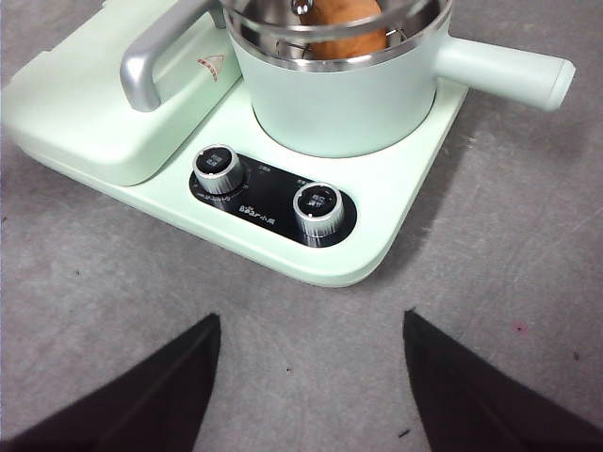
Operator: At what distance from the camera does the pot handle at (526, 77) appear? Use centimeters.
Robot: about 26.3 centimeters
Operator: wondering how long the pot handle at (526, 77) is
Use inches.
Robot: about 3.2 inches
